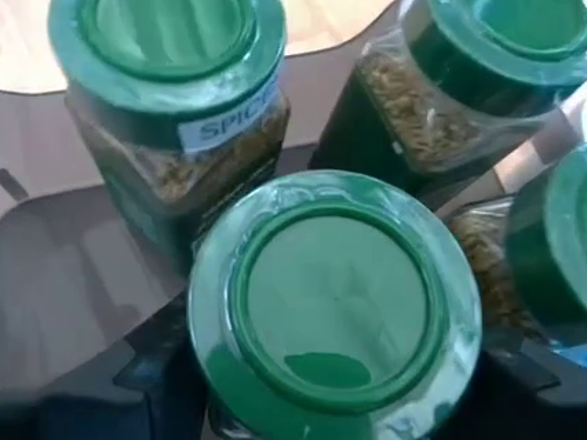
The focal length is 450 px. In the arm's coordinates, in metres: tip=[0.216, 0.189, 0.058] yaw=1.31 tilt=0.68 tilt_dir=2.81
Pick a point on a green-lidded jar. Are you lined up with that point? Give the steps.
Green-lidded jar: pixel (335, 309)
Spot straight below the gripper: (314, 301)
Offset right in the image ~ -0.003 m
Offset up in the image ~ -0.007 m
Image right, in the arm's axes = (cos(yaw), sin(yaw)) = (cos(1.31), sin(1.31)) = (0.258, 0.966)
Image up, in the arm's axes = (-sin(yaw), cos(yaw)) = (-0.966, 0.258)
Move = offset right * image right + offset up * image up = -0.003 * (0.258, 0.966) + (-0.007) * (-0.966, 0.258) = (0.006, -0.005) m
Goal = tip + move = (0.216, 0.189) + (0.006, -0.005) = (0.222, 0.184) m
Length of the move = sqrt(0.006**2 + (-0.005)**2) = 0.008 m
Lined up (within 0.02 m)? 0.008 < 0.02, so yes
